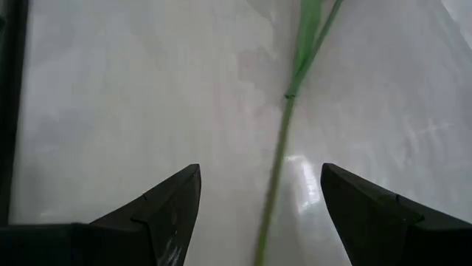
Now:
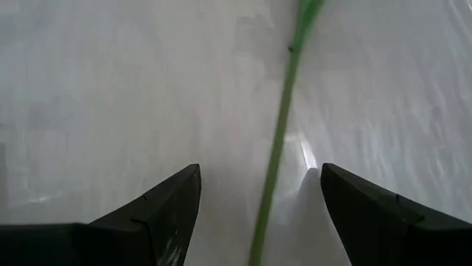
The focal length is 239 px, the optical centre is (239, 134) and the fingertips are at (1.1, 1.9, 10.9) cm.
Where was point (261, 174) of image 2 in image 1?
[261, 190]
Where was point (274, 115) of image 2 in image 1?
[274, 138]
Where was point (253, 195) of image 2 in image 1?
[255, 206]
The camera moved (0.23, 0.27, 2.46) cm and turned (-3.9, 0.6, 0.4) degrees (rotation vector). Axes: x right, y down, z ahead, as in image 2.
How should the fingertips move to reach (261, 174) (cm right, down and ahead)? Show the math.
Match in image 1: (261, 190)
Lens distortion: small
Corrected for the turn = (261, 190) rotated by (3.9, -0.6, -0.4) degrees = (259, 173)
Shift in x = 259 - 261 = -2 px, too small to triangulate
Estimated depth ≈ 11.9 cm
Right of the camera = (x - centre x) * depth / focal length = (261 - 239) * 11.9 / 239 = 1.1 cm
Down from the camera = (y - centre y) * depth / focal length = (174 - 134) * 11.9 / 239 = 2.0 cm
Offset = (right, down, depth) - fingertips = (1.1, 2.0, 11.9) - (1.1, 1.9, 10.9) = (0.0, 0.1, 1.0) cm
Between the fingers? maybe
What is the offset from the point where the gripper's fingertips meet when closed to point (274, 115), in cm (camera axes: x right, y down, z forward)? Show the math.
Match in image 1: (274, 138)
Lens distortion: small
Corrected for the turn = (274, 138) rotated by (3.9, -0.6, -0.4) degrees = (271, 121)
Shift in y = 121 - 115 = 6 px, too small to triangulate
Estimated depth ≈ 12.6 cm
Right of the camera = (x - centre x) * depth / focal length = (274 - 239) * 12.6 / 239 = 1.8 cm
Down from the camera = (y - centre y) * depth / focal length = (115 - 134) * 12.6 / 239 = -1.0 cm
Offset = (right, down, depth) - fingertips = (1.8, -1.0, 12.6) - (1.1, 1.9, 10.9) = (0.7, -2.9, 1.7) cm
Between the fingers? no
